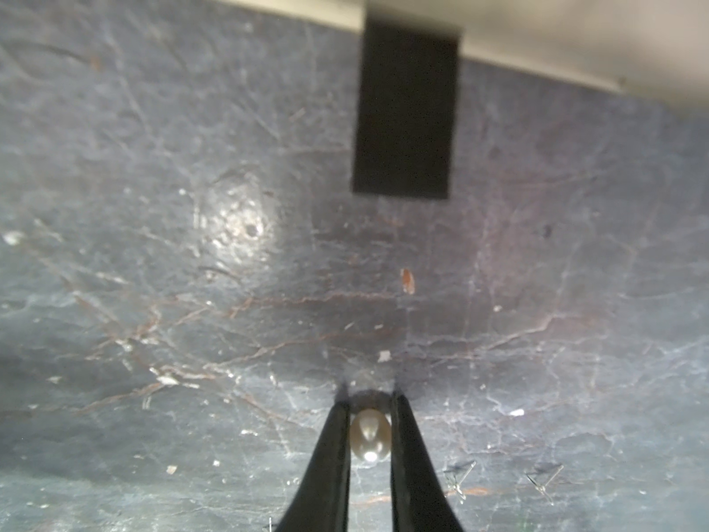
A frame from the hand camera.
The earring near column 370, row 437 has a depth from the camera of 3.7 in.
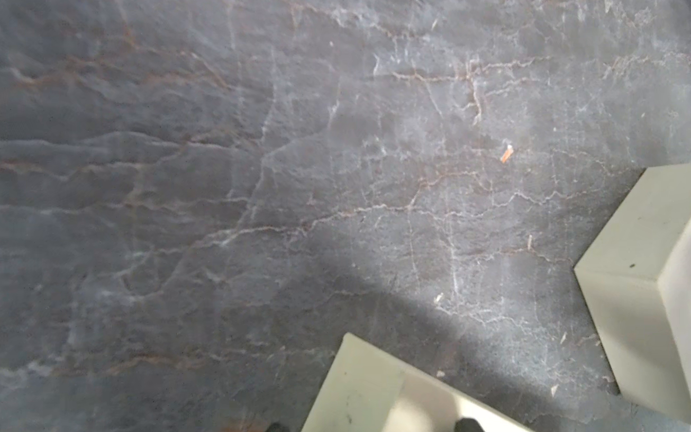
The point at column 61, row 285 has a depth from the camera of 3.3 in.
